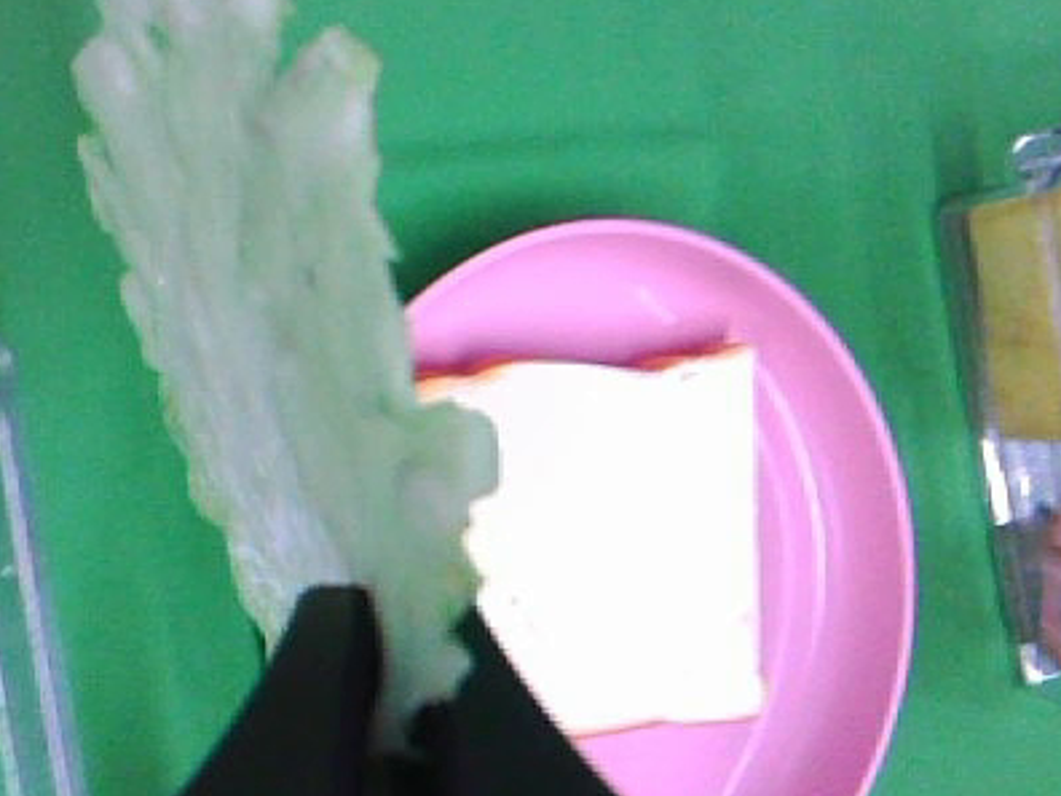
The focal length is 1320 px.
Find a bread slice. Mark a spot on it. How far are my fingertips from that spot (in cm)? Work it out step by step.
Where the fingertips would meet: at (377, 679), depth ≈ 12.1 cm
Bread slice: at (612, 545), depth ≈ 37.0 cm
Forward = object depth − fingertip depth = 37.0 − 12.1 = 24.9 cm
Right of the fingertips ≈ 6.5 cm
Down from the fingertips ≈ 2.8 cm
Straight-line distance = √(forward² + right² + down²) = √(24.9² + 6.5² + 2.8²) = 25.9 cm
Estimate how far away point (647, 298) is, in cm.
39.8
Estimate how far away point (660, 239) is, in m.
0.379
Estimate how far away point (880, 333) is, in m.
0.452
